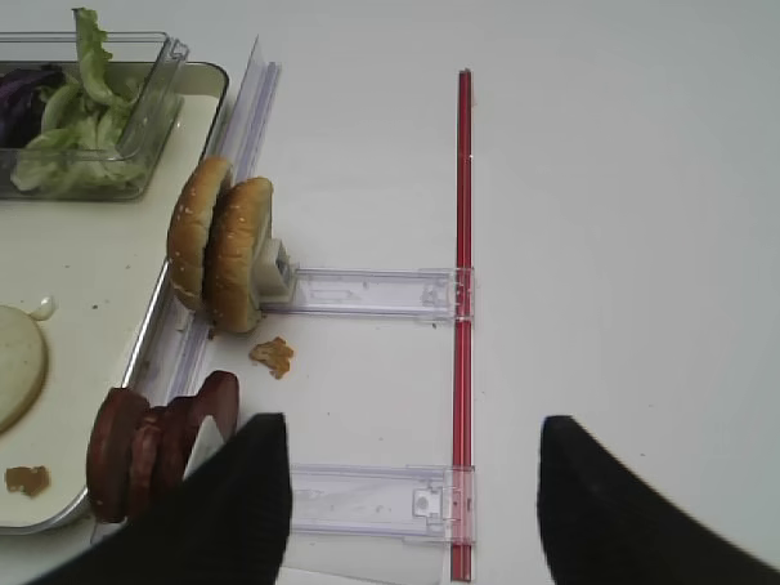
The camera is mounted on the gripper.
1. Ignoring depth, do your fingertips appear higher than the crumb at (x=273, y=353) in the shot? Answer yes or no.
no
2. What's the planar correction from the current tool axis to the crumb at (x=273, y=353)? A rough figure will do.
8 centimetres to the left, 10 centimetres down
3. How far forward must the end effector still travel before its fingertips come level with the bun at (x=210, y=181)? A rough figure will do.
roughly 23 centimetres
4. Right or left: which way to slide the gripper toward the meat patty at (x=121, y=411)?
left
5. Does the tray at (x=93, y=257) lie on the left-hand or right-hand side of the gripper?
left
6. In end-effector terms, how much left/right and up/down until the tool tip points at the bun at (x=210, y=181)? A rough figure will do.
11 centimetres to the left and 1 centimetre up
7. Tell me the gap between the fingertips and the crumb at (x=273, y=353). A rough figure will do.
roughly 27 centimetres
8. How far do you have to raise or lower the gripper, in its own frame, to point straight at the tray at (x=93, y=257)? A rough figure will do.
6 centimetres down
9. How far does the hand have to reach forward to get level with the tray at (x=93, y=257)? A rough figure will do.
roughly 30 centimetres
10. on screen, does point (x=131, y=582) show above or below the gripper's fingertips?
below
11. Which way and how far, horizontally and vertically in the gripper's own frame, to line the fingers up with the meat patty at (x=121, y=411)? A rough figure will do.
13 centimetres to the left, 8 centimetres down
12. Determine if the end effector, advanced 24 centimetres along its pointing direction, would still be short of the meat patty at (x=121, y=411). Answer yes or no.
no
